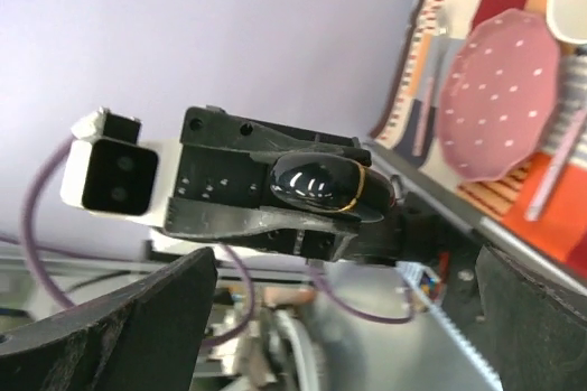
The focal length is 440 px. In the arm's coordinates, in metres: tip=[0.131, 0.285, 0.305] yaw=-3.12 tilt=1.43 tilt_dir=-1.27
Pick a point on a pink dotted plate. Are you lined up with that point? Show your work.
Pink dotted plate: pixel (499, 94)
Where the gripper would land if it went straight down: right of the picture
Error right in the picture ~ -0.168 m
Error up in the picture ~ 0.259 m
Picture right, in the arm's axes = (cos(yaw), sin(yaw)) = (cos(-3.12), sin(-3.12)) = (-1.000, -0.022)
Picture up, in the arm's axes = (-sin(yaw), cos(yaw)) = (0.022, -1.000)
Move = error right * picture right + error up * picture up = -0.168 * (-1.000, -0.022) + 0.259 * (0.022, -1.000) = (0.174, -0.255) m
Goal = tip + move = (0.131, 0.285) + (0.174, -0.255) = (0.305, 0.030) m
Distance to move = sqrt(0.174**2 + (-0.255)**2) = 0.309 m
Lined up (within 0.02 m)? 0.309 >= 0.02, so no
